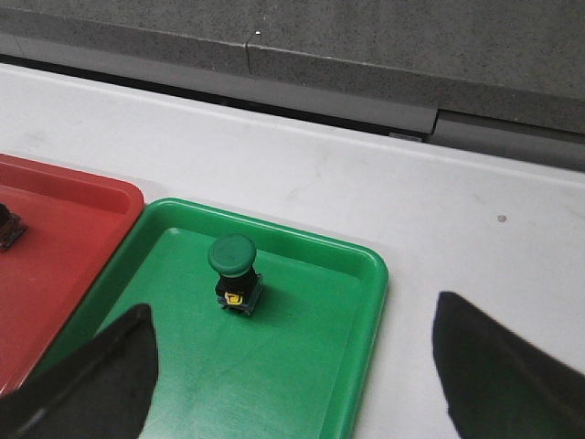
| farther item, the point at (372, 129) vs the point at (171, 334) | The point at (372, 129). |
| the point at (535, 193) vs the point at (48, 56) nearer camera | The point at (535, 193). |
| distance from camera to the point at (154, 363) | 10.8 centimetres. |
